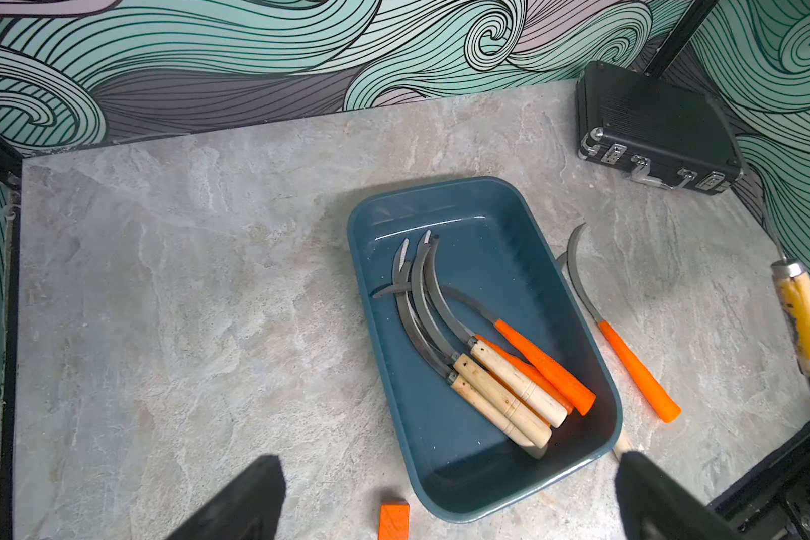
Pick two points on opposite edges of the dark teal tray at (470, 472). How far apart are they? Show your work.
Physical size: about 35.4 cm
Opposite edges: (440, 183), (530, 493)
Size in pixels = sqrt((530 - 440)^2 + (493 - 183)^2) = 323 px
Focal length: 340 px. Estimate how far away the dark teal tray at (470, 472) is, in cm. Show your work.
Depth = focal length * physical size / size in pixels = 340 * 35.4 / 323 = 37.3 cm
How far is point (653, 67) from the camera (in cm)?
77.2
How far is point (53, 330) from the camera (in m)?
0.366
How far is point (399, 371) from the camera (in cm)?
41.7
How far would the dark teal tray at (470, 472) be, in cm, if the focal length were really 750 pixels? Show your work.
Depth = focal length * physical size / size in pixels = 750 * 35.4 / 323 = 82.2 cm
